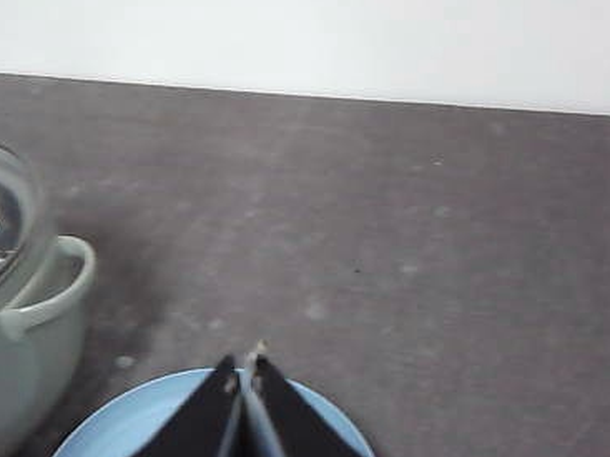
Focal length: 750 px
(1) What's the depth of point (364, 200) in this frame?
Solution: 0.678 m
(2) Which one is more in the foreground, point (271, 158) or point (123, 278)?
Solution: Point (123, 278)
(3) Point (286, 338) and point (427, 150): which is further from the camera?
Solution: Point (427, 150)
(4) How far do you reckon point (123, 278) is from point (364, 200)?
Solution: 0.225 m
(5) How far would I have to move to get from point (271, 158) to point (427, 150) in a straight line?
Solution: 0.152 m
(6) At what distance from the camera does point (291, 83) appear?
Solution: 0.846 m
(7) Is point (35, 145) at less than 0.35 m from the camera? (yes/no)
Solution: No
